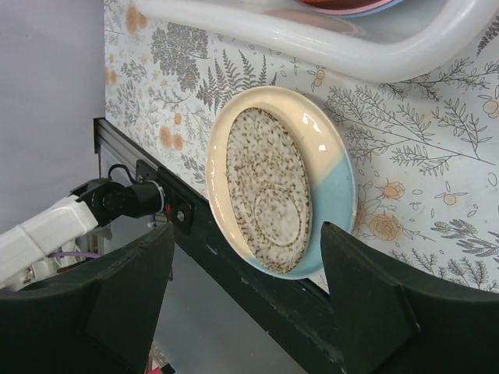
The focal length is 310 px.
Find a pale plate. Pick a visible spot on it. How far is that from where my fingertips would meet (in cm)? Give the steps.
Where the fingertips would meet: pixel (246, 229), depth ≈ 14.9 cm
Pale plate: pixel (317, 140), depth ≈ 27.8 cm
Forward = object depth - fingertip depth = 27.8 - 14.9 = 12.9 cm
Right of the fingertips ≈ 6.3 cm
Down from the fingertips ≈ -6.4 cm
Distance = sqrt(forward^2 + right^2 + down^2) = sqrt(12.9^2 + 6.3^2 + (-6.4)^2) = 15.7 cm
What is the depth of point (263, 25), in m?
0.196
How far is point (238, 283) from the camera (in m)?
0.487
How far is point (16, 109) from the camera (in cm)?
62.5
